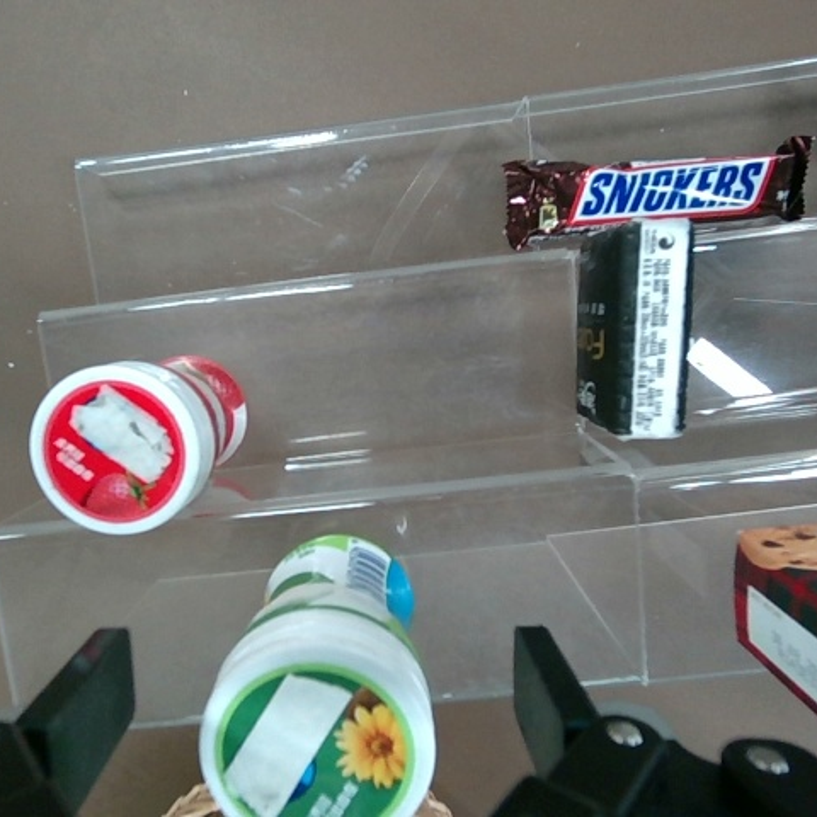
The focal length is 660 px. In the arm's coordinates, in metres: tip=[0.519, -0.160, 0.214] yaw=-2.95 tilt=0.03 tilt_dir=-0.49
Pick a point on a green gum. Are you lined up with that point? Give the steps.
Green gum: pixel (317, 714)
Where the gripper would land: (326, 634)
Gap right in the picture ≈ -0.001 m
Gap up in the picture ≈ -0.013 m
Picture right, in the arm's axes = (cos(yaw), sin(yaw)) = (cos(-2.95), sin(-2.95)) = (-0.982, -0.190)
Picture up, in the arm's axes = (-sin(yaw), cos(yaw)) = (0.190, -0.982)
Move = gap right * picture right + gap up * picture up = -0.001 * (-0.982, -0.190) + (-0.013) * (0.190, -0.982) = (-0.001, 0.013) m
Goal = tip + move = (0.519, -0.160) + (-0.001, 0.013) = (0.518, -0.147) m
Distance to move = sqrt((-0.001)^2 + 0.013^2) = 0.013 m
Lined up (within 0.02 m)? 0.013 < 0.02, so yes
